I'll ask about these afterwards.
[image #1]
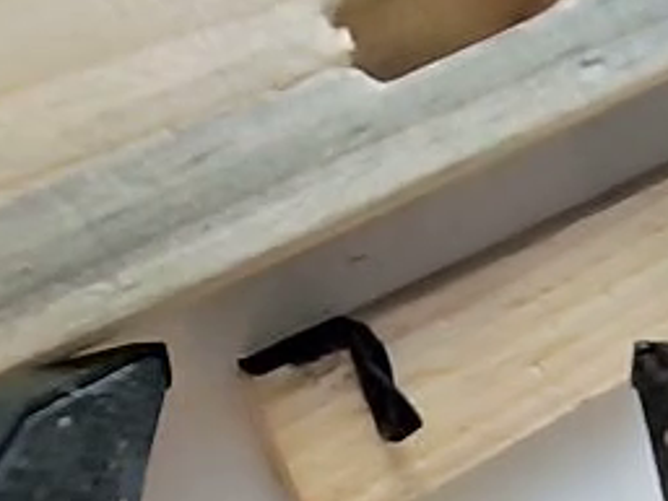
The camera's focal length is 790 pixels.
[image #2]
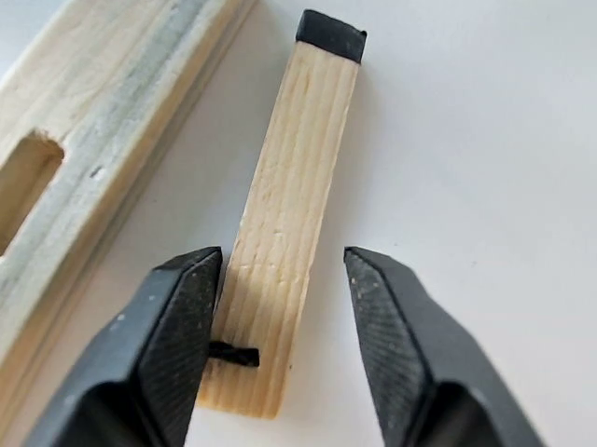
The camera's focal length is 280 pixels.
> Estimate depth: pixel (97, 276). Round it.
I'd say 9 centimeters.
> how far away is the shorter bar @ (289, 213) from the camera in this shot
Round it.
10 centimeters or so.
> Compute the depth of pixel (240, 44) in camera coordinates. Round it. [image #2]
The camera is 11 centimeters from pixel (240, 44).
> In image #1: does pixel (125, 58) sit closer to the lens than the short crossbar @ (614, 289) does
yes
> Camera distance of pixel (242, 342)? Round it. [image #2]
About 9 centimeters from the camera.
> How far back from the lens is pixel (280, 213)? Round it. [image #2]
Somewhere near 10 centimeters.
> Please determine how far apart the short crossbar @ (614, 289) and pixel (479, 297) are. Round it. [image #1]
I'd say 2 centimeters.
